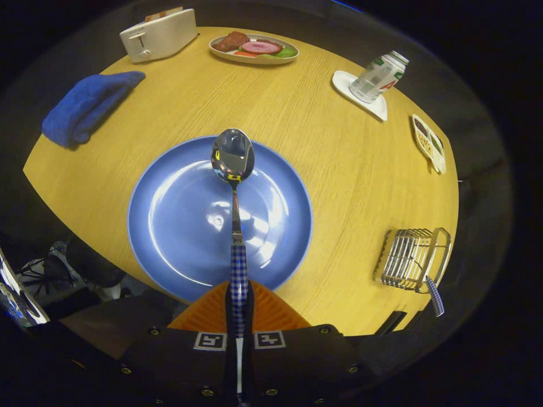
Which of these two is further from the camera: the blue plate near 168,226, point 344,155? Point 344,155
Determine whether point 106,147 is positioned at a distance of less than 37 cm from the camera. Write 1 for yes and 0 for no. 1
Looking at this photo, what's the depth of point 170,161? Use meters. 0.190 m
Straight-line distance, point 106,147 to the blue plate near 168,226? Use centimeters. 19.2 cm
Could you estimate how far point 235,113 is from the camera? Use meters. 0.242 m
